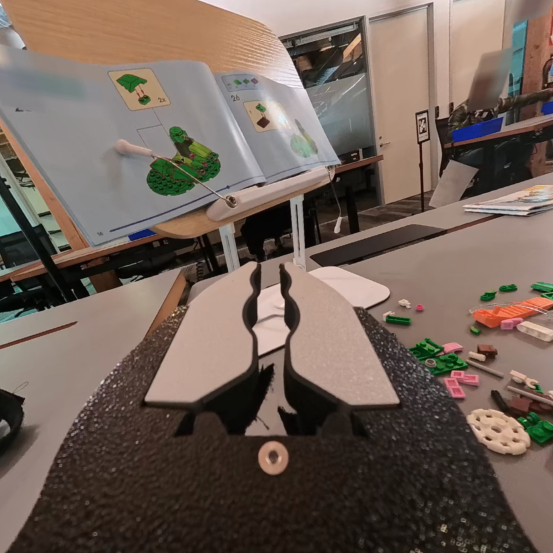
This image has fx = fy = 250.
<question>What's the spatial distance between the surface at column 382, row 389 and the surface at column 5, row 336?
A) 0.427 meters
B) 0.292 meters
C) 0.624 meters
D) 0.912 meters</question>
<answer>C)</answer>
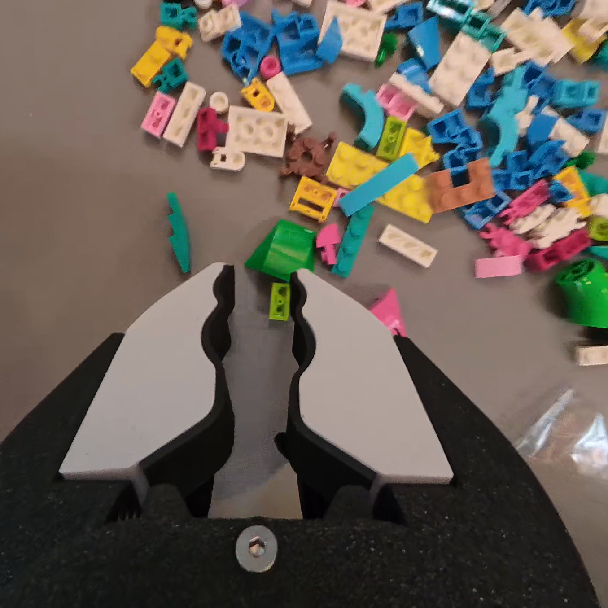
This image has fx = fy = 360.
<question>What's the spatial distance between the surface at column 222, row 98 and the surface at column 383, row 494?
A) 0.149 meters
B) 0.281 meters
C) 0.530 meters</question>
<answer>A)</answer>
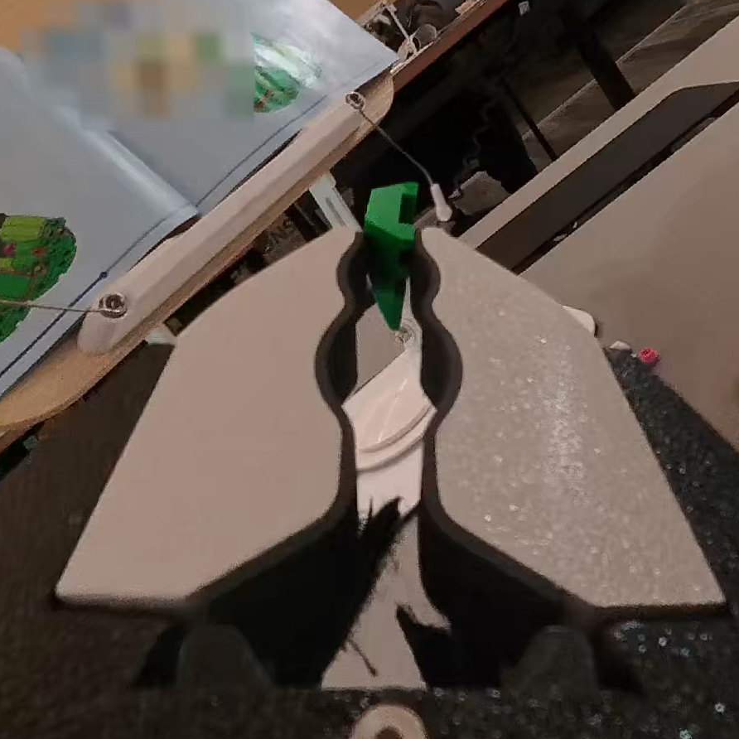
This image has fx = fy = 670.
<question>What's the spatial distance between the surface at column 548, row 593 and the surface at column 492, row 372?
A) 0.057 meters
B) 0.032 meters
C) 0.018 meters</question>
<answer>B)</answer>
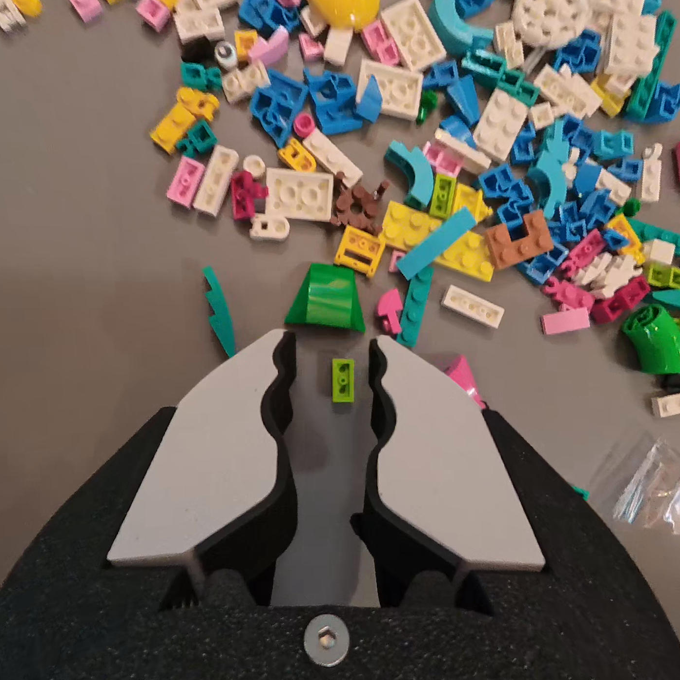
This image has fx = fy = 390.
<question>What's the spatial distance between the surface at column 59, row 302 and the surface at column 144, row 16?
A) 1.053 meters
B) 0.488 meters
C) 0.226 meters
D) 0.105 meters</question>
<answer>D)</answer>
